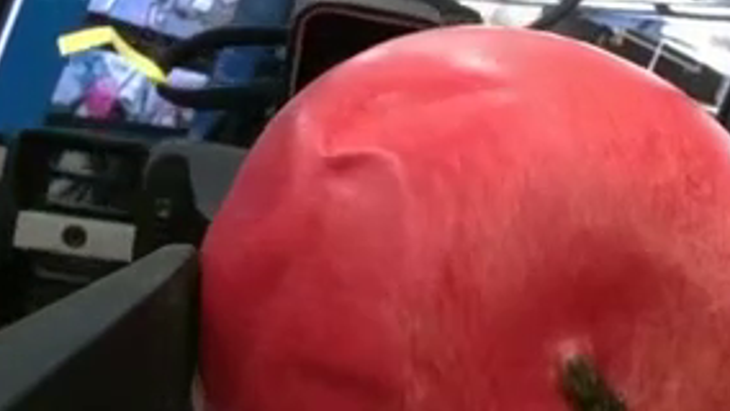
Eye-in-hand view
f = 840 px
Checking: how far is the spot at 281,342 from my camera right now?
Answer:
approx. 8.9 centimetres
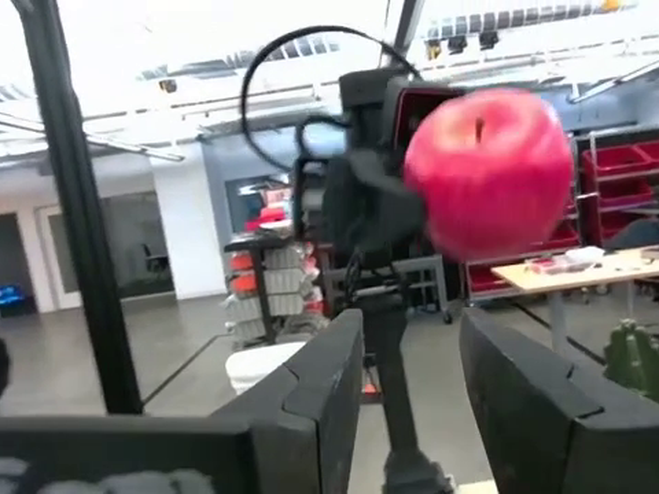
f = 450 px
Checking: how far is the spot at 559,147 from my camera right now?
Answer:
approx. 19.5 centimetres
